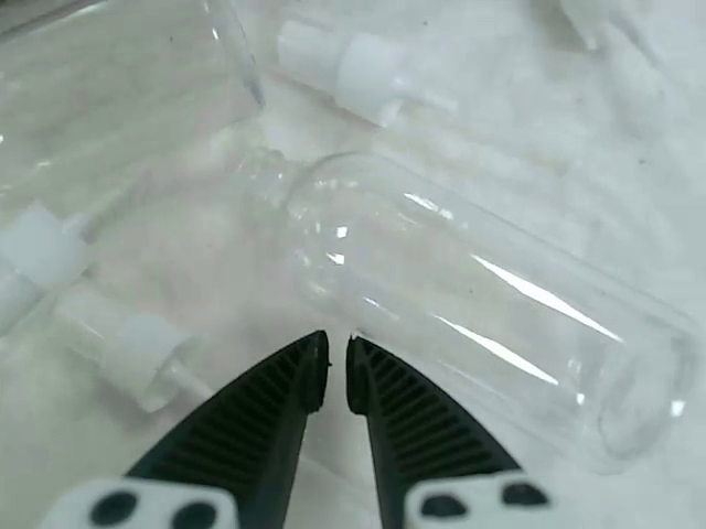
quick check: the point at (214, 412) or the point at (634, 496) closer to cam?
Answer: The point at (214, 412).
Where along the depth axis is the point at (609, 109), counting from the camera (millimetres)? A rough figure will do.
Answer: Roughly 146 mm.
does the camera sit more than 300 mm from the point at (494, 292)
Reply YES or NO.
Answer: NO.
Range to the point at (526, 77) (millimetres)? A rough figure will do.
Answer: Roughly 149 mm.
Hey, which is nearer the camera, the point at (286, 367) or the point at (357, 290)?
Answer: The point at (286, 367).
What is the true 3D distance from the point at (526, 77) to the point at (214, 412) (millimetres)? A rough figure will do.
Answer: Roughly 126 mm.
